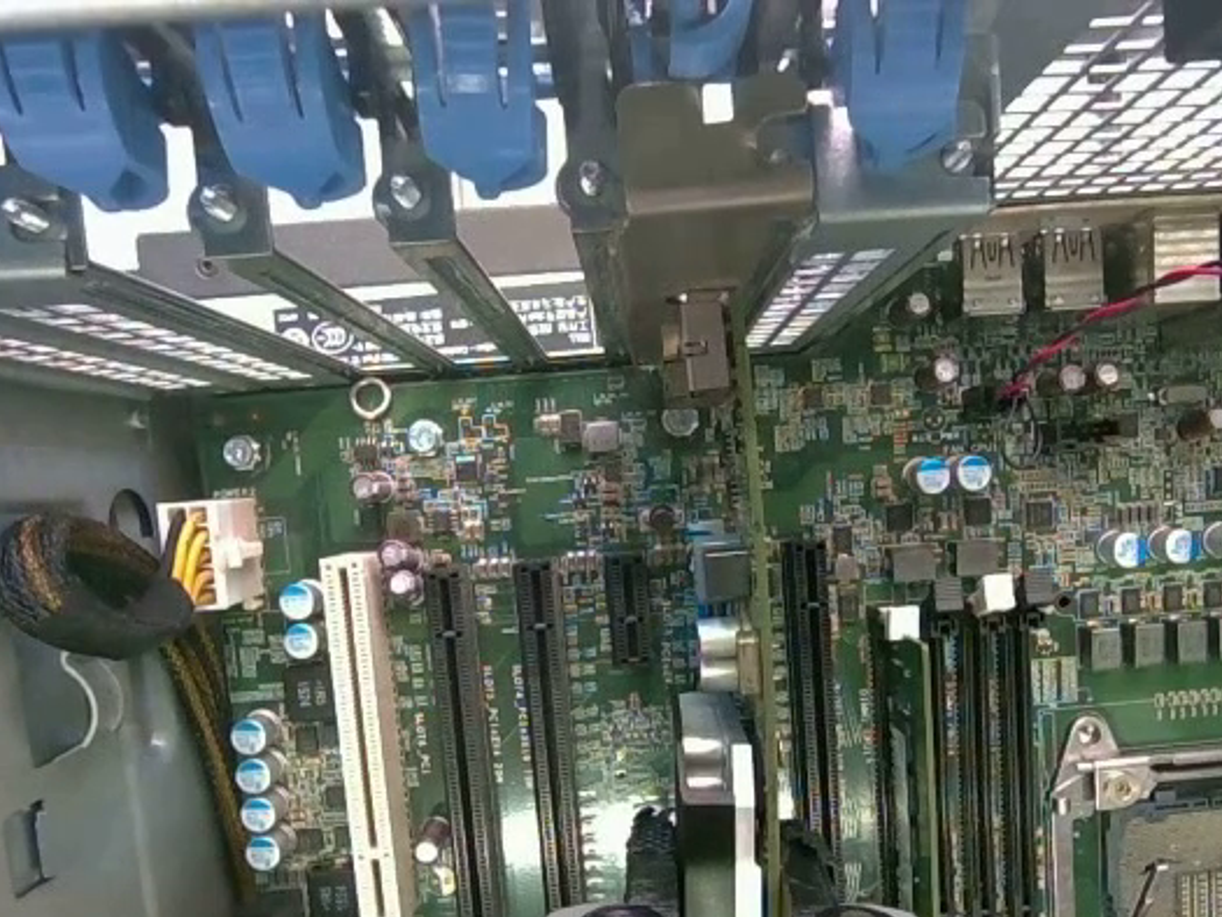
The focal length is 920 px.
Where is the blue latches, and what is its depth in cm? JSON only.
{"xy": [287, 103], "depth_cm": 8.5}
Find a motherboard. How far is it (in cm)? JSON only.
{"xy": [1146, 468], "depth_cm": 21.6}
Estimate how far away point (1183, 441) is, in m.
0.22
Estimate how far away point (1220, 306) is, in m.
0.19
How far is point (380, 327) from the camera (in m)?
0.15
